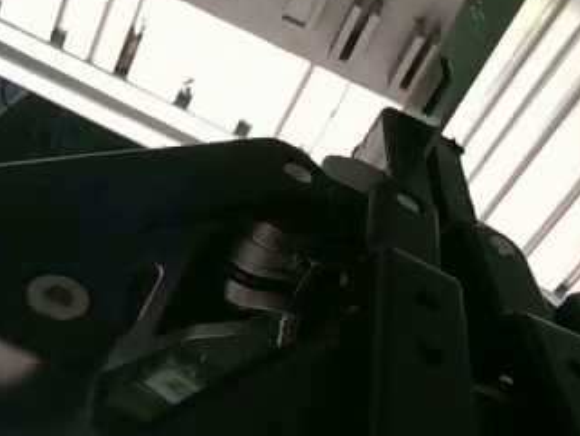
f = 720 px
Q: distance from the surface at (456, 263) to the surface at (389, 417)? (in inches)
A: 2.4 inches
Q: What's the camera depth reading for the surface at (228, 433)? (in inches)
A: 2.9 inches
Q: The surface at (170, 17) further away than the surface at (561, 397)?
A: Yep
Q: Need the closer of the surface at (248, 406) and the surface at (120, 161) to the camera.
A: The surface at (248, 406)
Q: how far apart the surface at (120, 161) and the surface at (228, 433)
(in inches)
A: 1.7 inches
